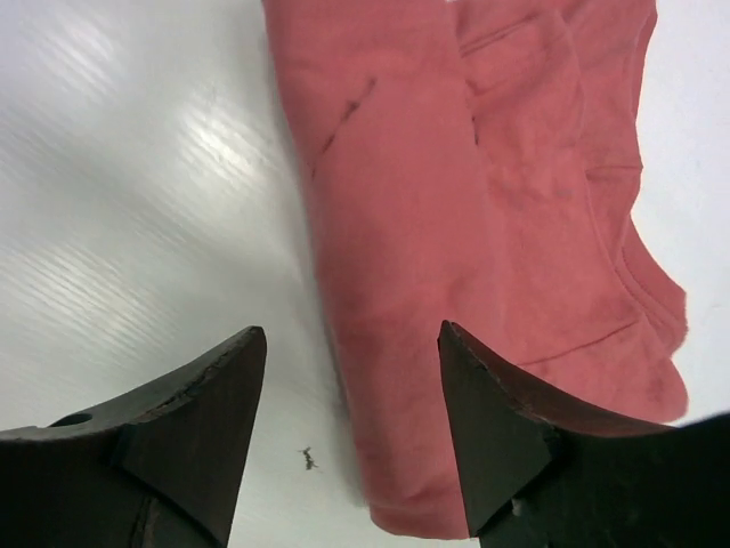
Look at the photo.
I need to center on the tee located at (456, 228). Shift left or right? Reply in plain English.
From what I can see, right.
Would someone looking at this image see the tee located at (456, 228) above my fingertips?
Yes.
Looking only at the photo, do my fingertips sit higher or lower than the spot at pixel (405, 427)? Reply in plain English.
The fingertips are higher in the photo.
